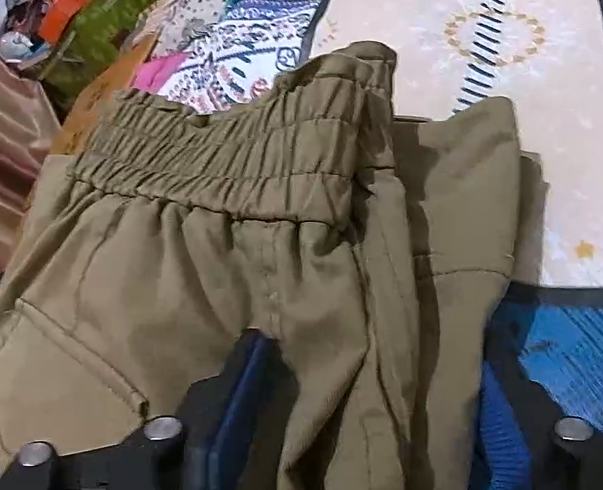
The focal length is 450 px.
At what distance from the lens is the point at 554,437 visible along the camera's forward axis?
0.065m

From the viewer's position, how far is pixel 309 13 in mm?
255

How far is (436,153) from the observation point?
0.492 feet

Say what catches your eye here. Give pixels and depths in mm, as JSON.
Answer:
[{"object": "pants", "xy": [232, 245], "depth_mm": 145}]

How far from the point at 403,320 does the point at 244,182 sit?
0.071m

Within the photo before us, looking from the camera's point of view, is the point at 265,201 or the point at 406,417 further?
the point at 265,201

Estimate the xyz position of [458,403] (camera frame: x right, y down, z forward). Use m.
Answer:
(0.037, 0.039, 0.100)

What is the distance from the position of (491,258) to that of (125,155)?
0.508ft

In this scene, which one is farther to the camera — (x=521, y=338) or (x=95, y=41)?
(x=95, y=41)

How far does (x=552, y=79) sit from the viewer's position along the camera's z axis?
17.0 centimetres

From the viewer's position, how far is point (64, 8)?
126.6 centimetres

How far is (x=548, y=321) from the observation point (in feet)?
0.376

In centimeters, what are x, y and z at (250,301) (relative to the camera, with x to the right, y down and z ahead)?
(-1.5, 1.7, 13.3)

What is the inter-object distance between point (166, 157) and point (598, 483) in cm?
17.6

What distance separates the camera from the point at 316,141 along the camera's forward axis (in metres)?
0.139

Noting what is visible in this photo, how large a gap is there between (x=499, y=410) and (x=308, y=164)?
0.292 feet

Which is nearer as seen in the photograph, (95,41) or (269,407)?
(269,407)

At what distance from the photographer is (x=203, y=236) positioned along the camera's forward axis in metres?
0.147
